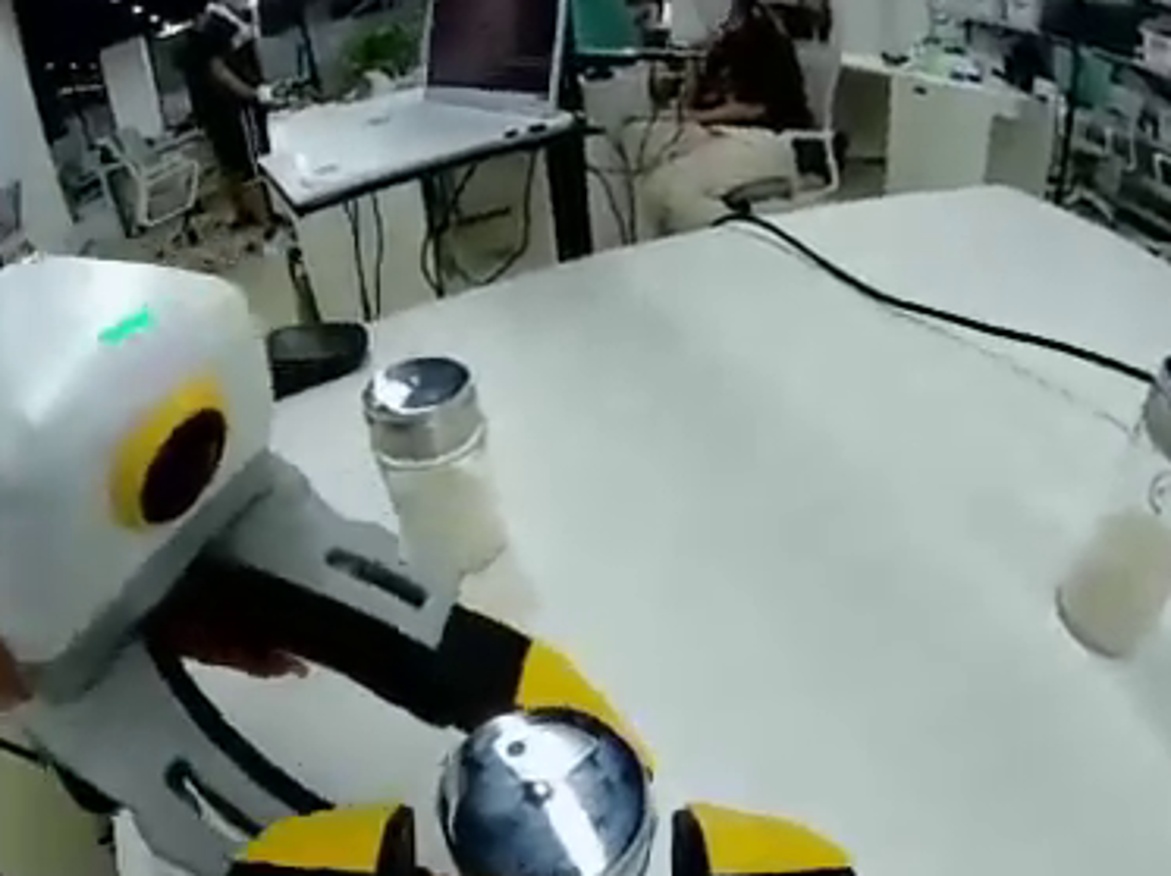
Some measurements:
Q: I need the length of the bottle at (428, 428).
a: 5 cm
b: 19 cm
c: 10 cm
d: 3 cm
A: c
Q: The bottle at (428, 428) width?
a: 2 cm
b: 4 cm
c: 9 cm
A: b
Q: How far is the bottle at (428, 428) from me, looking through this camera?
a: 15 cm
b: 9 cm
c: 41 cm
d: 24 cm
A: d
